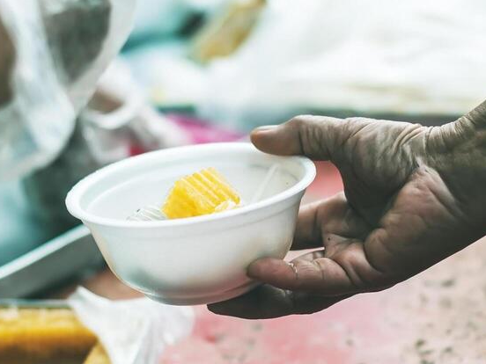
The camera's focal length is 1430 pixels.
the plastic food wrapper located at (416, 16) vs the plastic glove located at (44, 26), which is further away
plastic food wrapper
